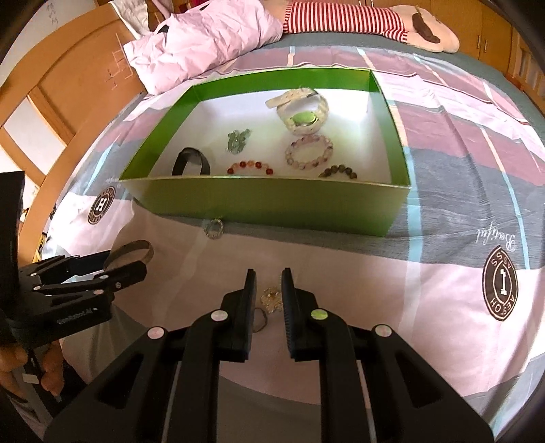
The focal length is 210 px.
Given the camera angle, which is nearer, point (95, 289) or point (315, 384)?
point (95, 289)

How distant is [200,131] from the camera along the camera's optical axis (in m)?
0.311

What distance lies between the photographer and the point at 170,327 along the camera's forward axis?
0.560 ft

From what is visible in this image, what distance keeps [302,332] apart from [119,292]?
9.46 inches

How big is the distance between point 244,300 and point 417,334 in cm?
14.9

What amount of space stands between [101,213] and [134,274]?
0.237 metres

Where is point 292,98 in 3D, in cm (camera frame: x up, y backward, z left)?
(14.3, -21.2, -2.7)

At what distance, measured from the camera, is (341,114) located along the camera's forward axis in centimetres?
26.3

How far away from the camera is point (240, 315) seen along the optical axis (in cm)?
7.9

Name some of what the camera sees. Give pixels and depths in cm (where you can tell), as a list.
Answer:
- striped plush toy (368, 17)
- small gold ornament (270, 295): 16.9 cm
- green box (266, 201): 16.3 cm
- crumpled pink quilt (204, 37)
- dark ring (260, 322)

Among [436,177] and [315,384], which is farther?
[436,177]

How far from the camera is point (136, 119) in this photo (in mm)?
424

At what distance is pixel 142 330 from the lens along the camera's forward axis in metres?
0.173

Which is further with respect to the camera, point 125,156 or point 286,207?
point 125,156

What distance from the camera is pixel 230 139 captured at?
266mm

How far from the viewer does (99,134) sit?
17.72 inches

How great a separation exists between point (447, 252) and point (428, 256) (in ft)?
0.083

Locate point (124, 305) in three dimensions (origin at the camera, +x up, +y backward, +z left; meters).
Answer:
(-0.098, -0.191, 0.170)
